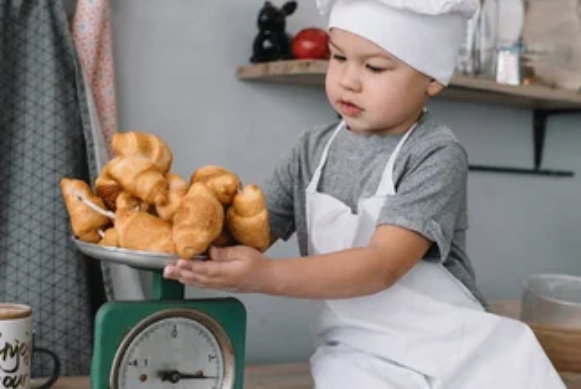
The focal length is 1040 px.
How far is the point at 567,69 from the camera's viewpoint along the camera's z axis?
2.20m

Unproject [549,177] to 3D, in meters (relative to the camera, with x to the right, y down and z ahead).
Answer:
(0.62, -0.04, 2.44)

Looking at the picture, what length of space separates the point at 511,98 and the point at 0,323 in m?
1.23

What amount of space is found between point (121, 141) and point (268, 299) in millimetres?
811

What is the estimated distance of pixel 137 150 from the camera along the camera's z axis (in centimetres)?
128

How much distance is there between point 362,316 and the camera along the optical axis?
1447mm

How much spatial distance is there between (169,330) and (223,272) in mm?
164

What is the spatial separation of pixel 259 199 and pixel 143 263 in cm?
15

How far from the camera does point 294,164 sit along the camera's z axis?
5.21ft

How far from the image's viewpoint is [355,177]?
149cm

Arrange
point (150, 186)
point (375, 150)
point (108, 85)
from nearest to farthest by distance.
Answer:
1. point (150, 186)
2. point (375, 150)
3. point (108, 85)

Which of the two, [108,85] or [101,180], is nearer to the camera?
[101,180]

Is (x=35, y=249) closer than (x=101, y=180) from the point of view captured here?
No

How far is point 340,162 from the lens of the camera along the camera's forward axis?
152 cm

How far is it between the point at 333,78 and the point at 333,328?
0.36m

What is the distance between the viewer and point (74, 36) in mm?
1758

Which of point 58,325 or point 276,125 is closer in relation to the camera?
point 58,325

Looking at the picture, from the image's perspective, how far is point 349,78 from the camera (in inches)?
55.3

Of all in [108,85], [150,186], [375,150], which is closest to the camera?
[150,186]

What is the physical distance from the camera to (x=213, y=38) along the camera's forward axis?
1.96 m

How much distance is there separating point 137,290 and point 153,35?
47 centimetres

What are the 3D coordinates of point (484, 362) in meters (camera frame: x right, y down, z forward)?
(0.26, 0.23, 1.40)

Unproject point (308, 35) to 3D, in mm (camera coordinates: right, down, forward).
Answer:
(32, -282, 1848)
